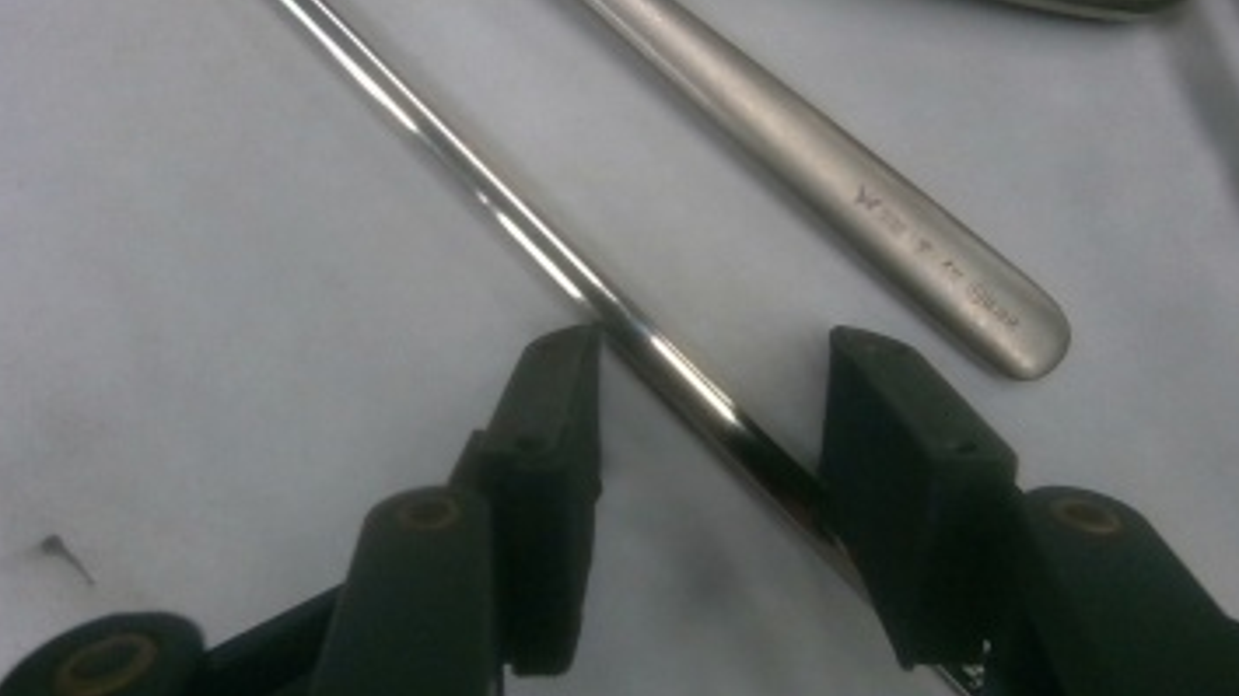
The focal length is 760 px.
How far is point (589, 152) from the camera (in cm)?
10.7
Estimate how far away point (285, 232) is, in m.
0.106
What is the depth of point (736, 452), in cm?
11.0
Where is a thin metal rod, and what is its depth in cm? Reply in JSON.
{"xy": [922, 250], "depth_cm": 10.6}
